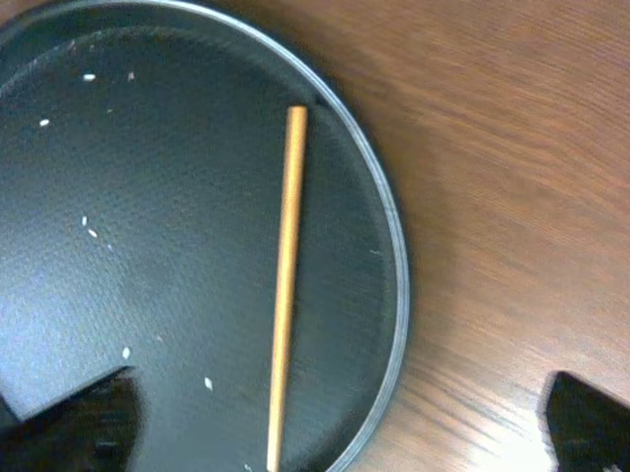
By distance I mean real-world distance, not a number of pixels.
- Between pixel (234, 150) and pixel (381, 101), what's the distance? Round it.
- 0.10 m.
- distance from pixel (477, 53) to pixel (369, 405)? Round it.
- 0.22 m.
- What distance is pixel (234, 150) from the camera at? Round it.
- 0.27 m.
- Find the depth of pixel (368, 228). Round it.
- 0.26 m.
